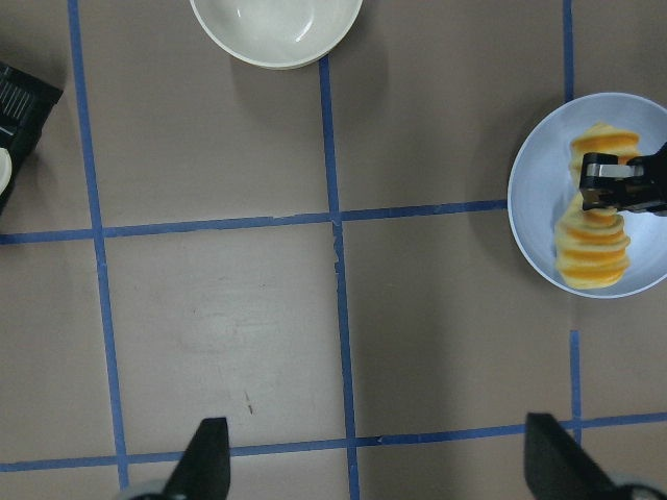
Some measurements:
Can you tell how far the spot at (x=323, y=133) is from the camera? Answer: Looking through the camera, the spot at (x=323, y=133) is about 485 mm away.
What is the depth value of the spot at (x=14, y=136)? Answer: The scene depth at the spot at (x=14, y=136) is 457 mm.
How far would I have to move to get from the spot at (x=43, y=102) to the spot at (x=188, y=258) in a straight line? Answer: The direct distance between the spot at (x=43, y=102) and the spot at (x=188, y=258) works out to 202 mm.
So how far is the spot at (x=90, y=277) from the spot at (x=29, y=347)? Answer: The straight-line distance between the spot at (x=90, y=277) and the spot at (x=29, y=347) is 97 mm.
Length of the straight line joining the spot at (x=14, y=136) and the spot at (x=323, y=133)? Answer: From the spot at (x=14, y=136) to the spot at (x=323, y=133) it is 295 mm.
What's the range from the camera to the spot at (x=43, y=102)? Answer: The depth of the spot at (x=43, y=102) is 463 mm.
